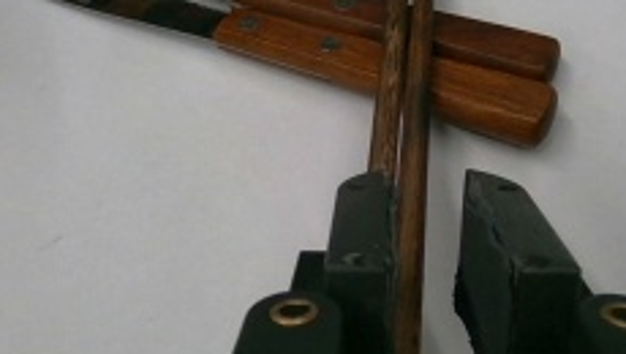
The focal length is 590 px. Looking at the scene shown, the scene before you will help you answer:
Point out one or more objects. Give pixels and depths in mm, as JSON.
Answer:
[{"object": "chopsticks", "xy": [406, 63], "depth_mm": 148}]

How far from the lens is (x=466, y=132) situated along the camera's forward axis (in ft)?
0.50

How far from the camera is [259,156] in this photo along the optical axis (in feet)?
0.53

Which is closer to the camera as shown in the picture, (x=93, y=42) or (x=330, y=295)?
(x=330, y=295)

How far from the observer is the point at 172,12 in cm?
18.8

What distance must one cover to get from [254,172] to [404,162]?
58 millimetres

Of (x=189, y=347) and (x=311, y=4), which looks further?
(x=311, y=4)

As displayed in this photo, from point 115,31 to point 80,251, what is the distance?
0.255 feet

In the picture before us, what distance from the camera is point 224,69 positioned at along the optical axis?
0.18 metres

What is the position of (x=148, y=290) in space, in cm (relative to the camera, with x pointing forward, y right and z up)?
(15.1, -4.0, -2.8)

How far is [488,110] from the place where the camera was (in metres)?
0.14

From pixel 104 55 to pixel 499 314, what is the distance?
0.526 ft

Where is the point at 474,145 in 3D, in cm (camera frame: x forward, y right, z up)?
(15.1, 4.2, 0.8)

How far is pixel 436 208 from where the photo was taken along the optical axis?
14.4 centimetres

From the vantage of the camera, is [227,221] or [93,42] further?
[93,42]

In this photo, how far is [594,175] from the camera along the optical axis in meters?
0.14

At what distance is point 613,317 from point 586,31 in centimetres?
11.9

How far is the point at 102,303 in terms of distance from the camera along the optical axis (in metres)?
0.15
